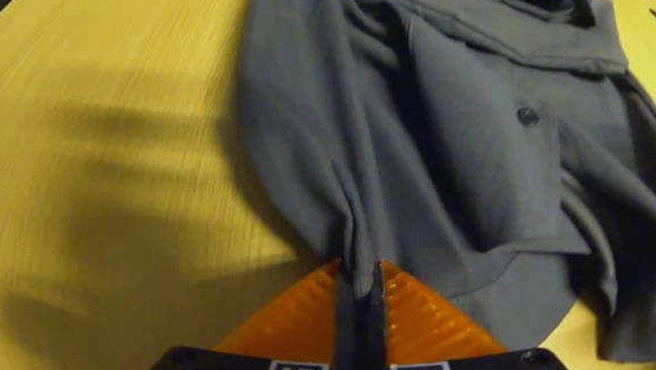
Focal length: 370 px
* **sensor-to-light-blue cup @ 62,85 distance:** not in frame
* **the spot at pixel 404,81 depth estimate:** 21cm
* **the spot at pixel 242,175 camera range:** 18cm
* **3D dist the spot at pixel 377,43 to the dark grey button-up shirt @ 432,109:** 8cm
